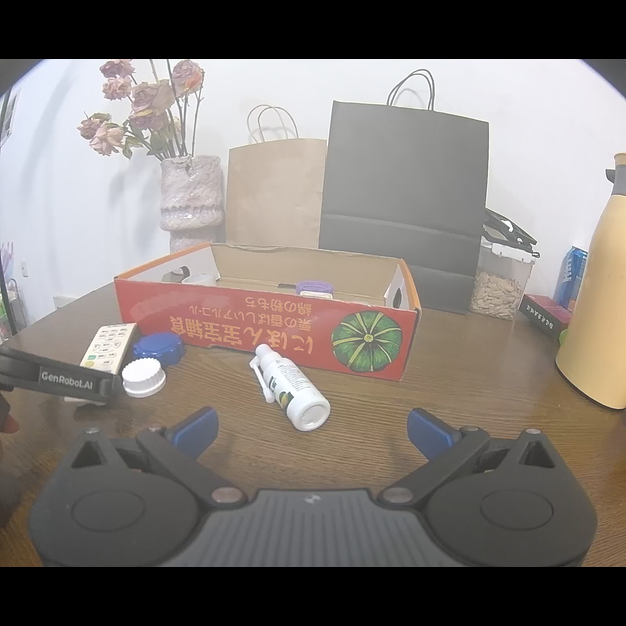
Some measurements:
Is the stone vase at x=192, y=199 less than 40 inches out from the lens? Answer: Yes.
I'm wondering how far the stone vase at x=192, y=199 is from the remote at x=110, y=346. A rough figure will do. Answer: Roughly 14 inches.
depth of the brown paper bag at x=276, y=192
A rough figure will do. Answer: Roughly 19 inches.
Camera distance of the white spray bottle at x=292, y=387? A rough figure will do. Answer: Roughly 8 inches.
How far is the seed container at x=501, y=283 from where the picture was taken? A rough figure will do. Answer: Roughly 16 inches.
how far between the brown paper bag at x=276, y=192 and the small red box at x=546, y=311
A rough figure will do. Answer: Roughly 21 inches.
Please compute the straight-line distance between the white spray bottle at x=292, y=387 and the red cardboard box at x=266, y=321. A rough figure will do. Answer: Roughly 3 inches.
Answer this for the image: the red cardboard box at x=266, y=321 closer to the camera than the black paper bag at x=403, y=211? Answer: Yes.
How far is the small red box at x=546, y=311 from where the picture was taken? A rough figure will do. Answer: Roughly 15 inches.
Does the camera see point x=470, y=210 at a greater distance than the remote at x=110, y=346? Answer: Yes.
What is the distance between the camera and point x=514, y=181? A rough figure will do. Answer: Roughly 16 inches.
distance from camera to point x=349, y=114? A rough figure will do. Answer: Roughly 14 inches.
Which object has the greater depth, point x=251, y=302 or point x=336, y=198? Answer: Point x=336, y=198.
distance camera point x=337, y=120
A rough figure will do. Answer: Roughly 14 inches.
